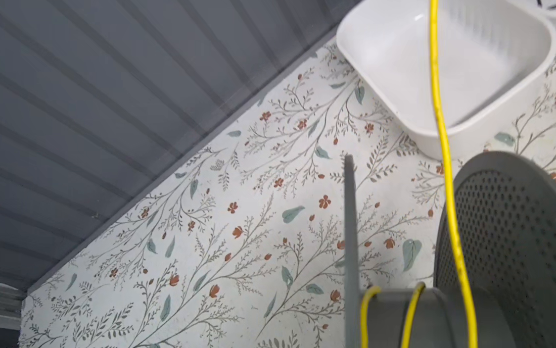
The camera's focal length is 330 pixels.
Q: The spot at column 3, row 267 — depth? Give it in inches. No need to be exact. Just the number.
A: 26
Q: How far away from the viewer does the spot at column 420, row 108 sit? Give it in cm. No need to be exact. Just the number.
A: 39
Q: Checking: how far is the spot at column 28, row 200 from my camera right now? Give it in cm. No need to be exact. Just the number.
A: 61
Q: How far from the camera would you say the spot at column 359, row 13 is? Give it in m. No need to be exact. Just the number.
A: 0.44
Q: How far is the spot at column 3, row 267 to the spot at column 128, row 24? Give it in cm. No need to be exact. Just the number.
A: 44
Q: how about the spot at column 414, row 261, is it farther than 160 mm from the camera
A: Yes
